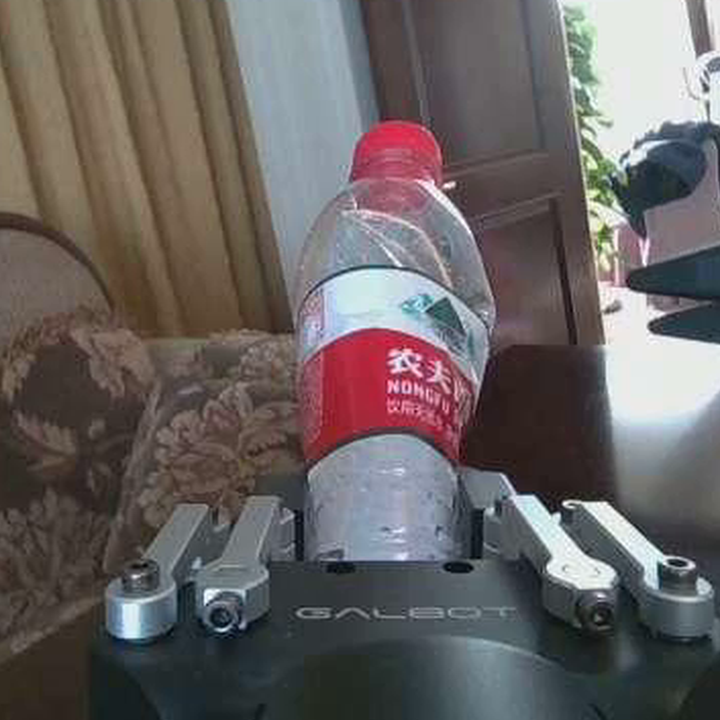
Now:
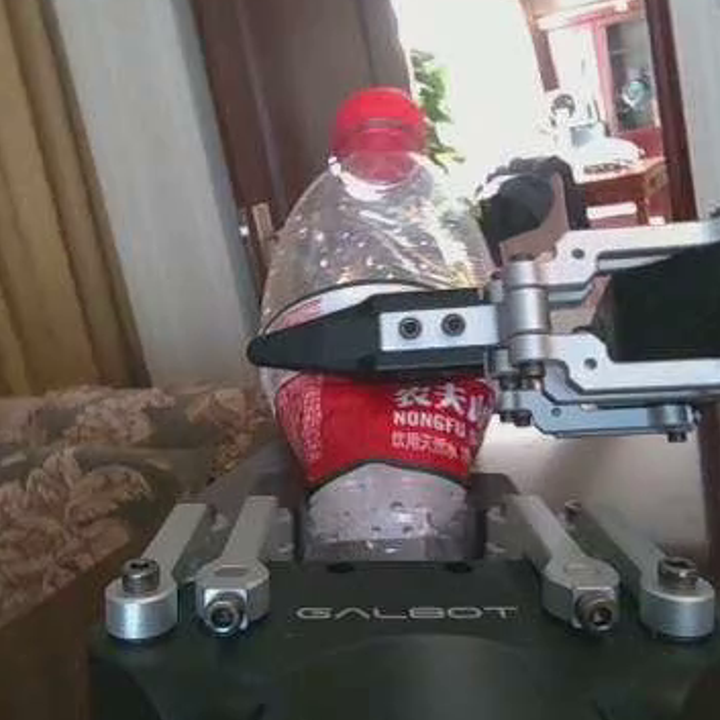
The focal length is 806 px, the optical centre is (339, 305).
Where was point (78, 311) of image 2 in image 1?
[226, 261]
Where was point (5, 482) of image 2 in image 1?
[183, 410]
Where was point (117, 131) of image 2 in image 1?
[273, 88]
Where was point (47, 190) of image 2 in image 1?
[202, 145]
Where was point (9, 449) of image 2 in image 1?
[184, 382]
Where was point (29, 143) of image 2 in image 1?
[187, 100]
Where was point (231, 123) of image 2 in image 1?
[386, 81]
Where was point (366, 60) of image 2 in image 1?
[520, 18]
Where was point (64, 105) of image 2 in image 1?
[219, 62]
